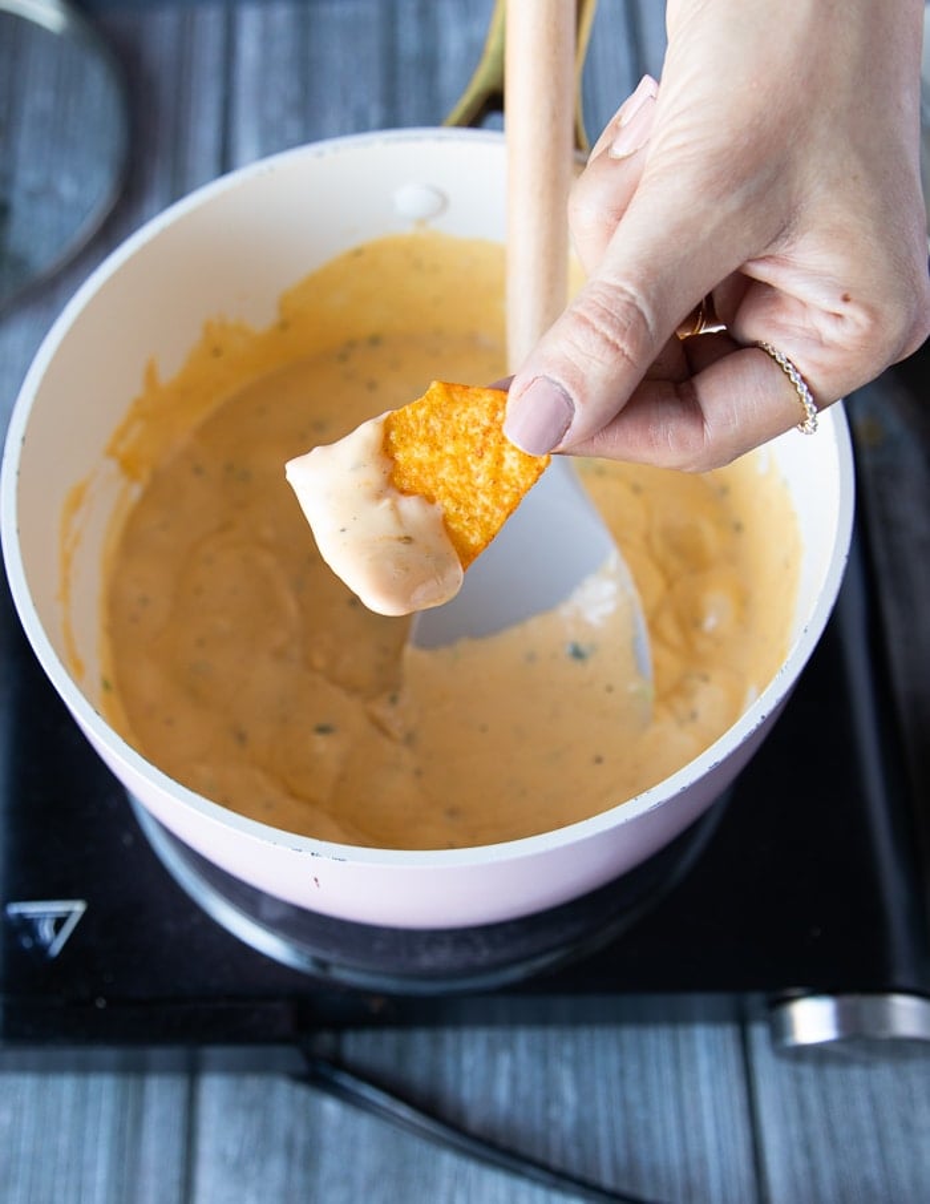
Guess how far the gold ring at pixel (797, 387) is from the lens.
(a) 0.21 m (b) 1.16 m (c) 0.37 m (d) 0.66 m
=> c
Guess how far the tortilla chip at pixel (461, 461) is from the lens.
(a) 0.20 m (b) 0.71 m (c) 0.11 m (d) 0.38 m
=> d
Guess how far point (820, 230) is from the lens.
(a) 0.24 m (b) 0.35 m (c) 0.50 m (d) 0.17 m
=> b
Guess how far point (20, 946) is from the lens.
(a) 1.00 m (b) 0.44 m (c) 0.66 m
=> b
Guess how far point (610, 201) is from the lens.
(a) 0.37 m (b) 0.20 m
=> a
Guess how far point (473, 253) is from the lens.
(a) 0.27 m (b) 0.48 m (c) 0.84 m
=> b
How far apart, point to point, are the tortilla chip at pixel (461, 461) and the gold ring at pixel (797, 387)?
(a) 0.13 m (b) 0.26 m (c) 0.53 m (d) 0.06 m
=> d
